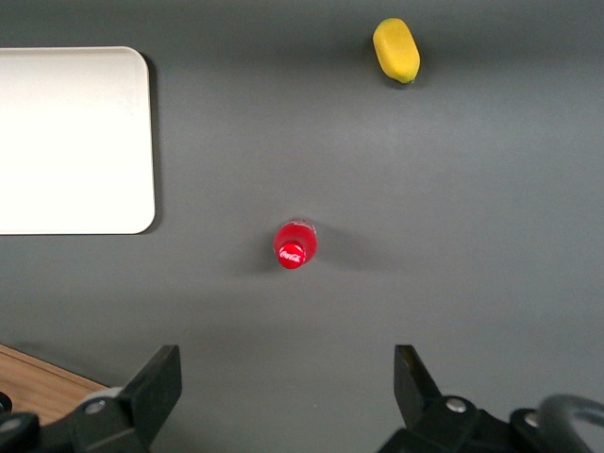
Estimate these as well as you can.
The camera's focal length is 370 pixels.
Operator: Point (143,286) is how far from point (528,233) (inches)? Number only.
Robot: 23
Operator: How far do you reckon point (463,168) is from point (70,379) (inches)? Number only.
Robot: 26
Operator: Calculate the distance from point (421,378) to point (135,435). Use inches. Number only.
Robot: 3
